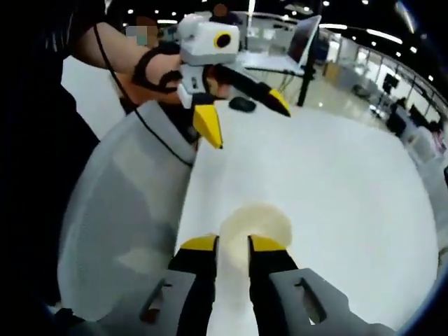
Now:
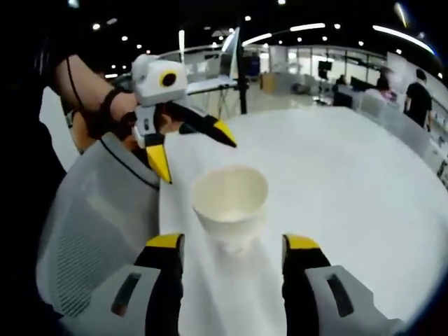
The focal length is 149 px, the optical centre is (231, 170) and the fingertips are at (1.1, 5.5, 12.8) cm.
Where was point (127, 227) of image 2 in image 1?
[154, 200]
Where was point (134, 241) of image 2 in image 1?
[156, 216]
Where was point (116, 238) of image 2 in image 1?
[142, 212]
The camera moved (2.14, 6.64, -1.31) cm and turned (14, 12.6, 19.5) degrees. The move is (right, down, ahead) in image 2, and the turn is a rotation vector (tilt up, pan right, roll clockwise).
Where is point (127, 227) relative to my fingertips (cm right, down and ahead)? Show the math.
In image 1: (154, 200)
Lens distortion: significant, but it mostly cancels in the depth
Corrected for the turn = (154, 200) rotated by (-14, -12.6, -19.5) degrees = (121, 287)
Parallax in y = 287 - 227 = 60 px
Pixels from centre = 287 - 170 = 117 px
Depth = (focal length * move down - pixels from centre * move ahead) / parallax = (149 * 6.64 - 117 * (-1.31)) / 60 = (989.36 - (-153.27)) / 60 = 1142.63 / 60 = 19.0 cm
Right of the camera ~ -17.4 cm
Down from the camera ~ 9.6 cm
From the fingertips = (right, down, depth) - fingertips = (-17.4, 9.6, 19.0) - (1.1, 5.5, 12.8) = (-18.5, 4.1, 6.2) cm
Is that point where the fingertips would close? no
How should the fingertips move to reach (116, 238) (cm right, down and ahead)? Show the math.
In image 1: (142, 212)
Lens distortion: significant, but it mostly cancels in the depth
Corrected for the turn = (142, 212) rotated by (-14, -12.6, -19.5) degrees = (106, 313)
Parallax in y = 313 - 238 = 75 px
Pixels from centre = 313 - 170 = 143 px
Depth = (focal length * move down - pixels from centre * move ahead) / parallax = (149 * 6.64 - 143 * (-1.31)) / 75 = (989.36 - (-187.33)) / 75 = 1176.69 / 75 = 15.7 cm
Right of the camera ~ -17.6 cm
Down from the camera ~ 10.4 cm
From the fingertips = (right, down, depth) - fingertips = (-17.6, 10.4, 15.7) - (1.1, 5.5, 12.8) = (-18.7, 4.9, 2.9) cm
Is that point where the fingertips would close? no
